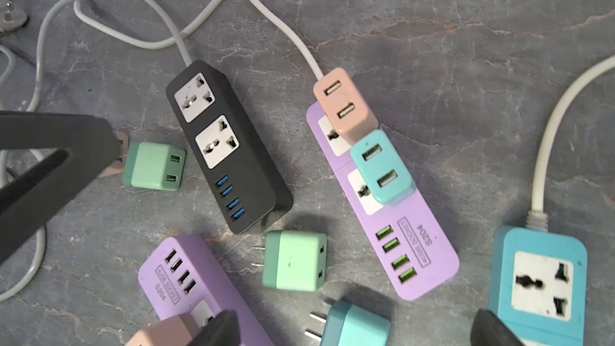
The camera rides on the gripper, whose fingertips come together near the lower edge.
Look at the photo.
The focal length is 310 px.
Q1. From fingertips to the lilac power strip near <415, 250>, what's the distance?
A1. 5.3 in

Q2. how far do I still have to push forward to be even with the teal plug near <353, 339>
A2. 3.2 in

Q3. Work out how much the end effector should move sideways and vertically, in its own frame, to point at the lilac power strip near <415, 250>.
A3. right by 1.8 in / down by 2.8 in

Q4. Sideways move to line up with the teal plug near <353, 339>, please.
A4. right by 0.1 in

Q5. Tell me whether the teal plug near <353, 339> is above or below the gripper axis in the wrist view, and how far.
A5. down by 4.9 in

